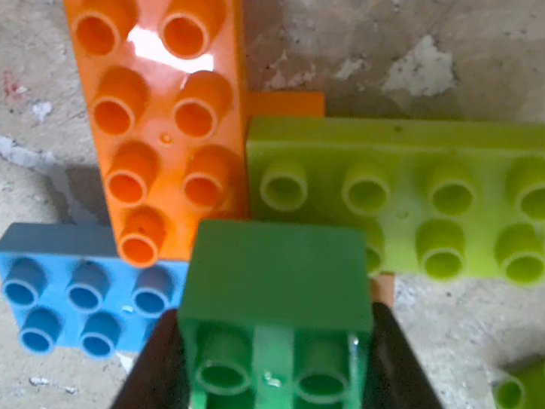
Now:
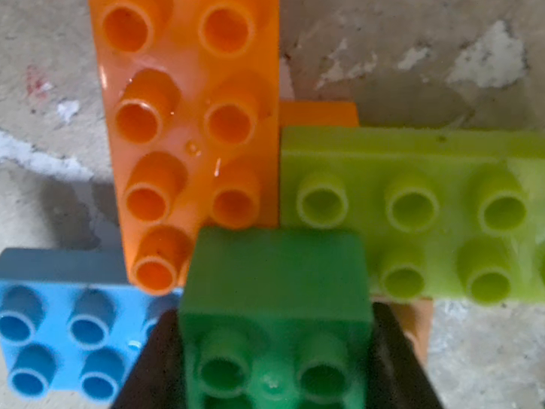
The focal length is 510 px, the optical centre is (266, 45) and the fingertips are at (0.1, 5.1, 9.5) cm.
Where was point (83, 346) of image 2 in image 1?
[81, 310]
